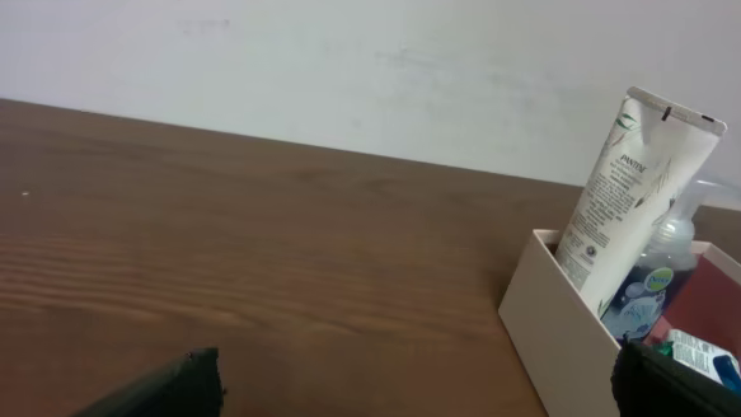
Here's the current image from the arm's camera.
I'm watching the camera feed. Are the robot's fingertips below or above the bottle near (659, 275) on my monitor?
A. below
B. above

A

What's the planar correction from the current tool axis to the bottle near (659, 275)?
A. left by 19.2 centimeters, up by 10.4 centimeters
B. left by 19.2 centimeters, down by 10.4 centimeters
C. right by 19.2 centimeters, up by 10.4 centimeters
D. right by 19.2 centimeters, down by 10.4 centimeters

D

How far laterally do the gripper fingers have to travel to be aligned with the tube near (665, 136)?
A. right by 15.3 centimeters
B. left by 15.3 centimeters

A

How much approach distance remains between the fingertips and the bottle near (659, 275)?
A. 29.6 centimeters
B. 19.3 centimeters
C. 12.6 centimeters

B

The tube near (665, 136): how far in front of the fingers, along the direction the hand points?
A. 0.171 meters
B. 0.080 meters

A

